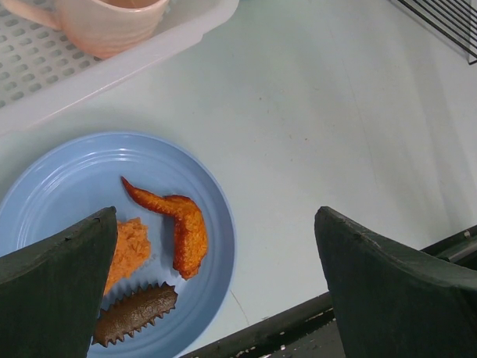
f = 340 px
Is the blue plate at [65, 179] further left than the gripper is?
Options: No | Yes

Yes

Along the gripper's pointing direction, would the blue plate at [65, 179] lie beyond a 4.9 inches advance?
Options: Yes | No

No

